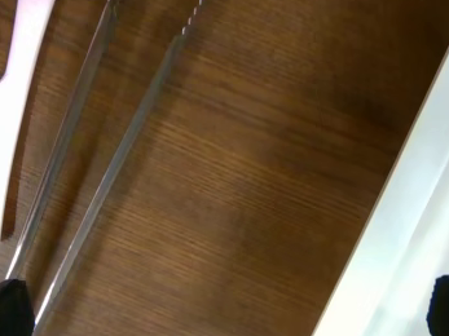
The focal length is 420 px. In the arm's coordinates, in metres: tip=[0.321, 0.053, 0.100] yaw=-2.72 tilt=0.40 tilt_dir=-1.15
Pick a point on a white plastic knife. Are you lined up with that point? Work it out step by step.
White plastic knife: pixel (7, 106)
Spot straight below the gripper: (231, 209)
Error right in the picture ~ -0.105 m
Error up in the picture ~ 0.048 m
Picture right, in the arm's axes = (cos(yaw), sin(yaw)) = (cos(-2.72), sin(-2.72)) = (-0.912, -0.409)
Picture up, in the arm's axes = (-sin(yaw), cos(yaw)) = (0.409, -0.912)
Move = error right * picture right + error up * picture up = -0.105 * (-0.912, -0.409) + 0.048 * (0.409, -0.912) = (0.115, -0.001) m
Goal = tip + move = (0.321, 0.053) + (0.115, -0.001) = (0.436, 0.052) m
Distance to move = sqrt(0.115**2 + (-0.001)**2) = 0.115 m
Lined up (within 0.02 m)? 0.115 >= 0.02, so no
